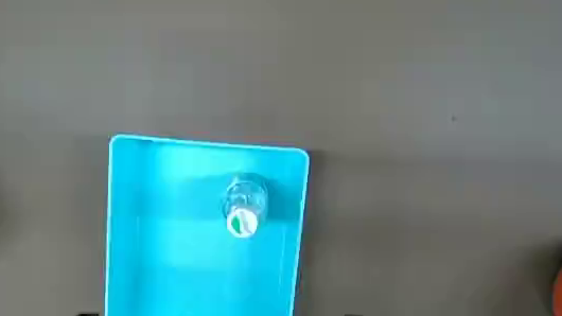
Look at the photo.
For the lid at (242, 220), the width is 1.3in.
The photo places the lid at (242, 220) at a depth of 16.8in.
